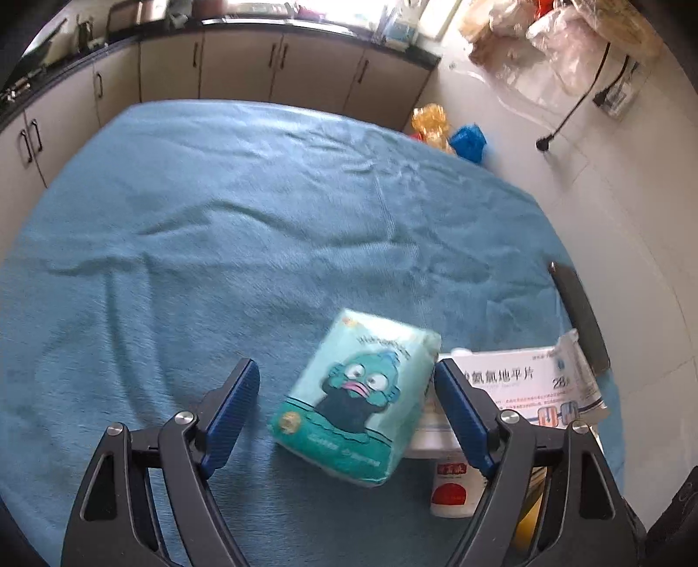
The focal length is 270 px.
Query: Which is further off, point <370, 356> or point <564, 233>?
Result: Point <564, 233>
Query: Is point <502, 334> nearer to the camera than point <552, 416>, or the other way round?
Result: Point <552, 416>
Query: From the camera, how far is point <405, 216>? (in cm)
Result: 22.1 cm
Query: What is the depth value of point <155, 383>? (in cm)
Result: 10.0 cm
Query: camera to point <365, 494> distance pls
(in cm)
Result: 10.4 cm
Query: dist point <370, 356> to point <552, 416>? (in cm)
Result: 9.3 cm
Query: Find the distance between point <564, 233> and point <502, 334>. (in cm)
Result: 47.0 cm
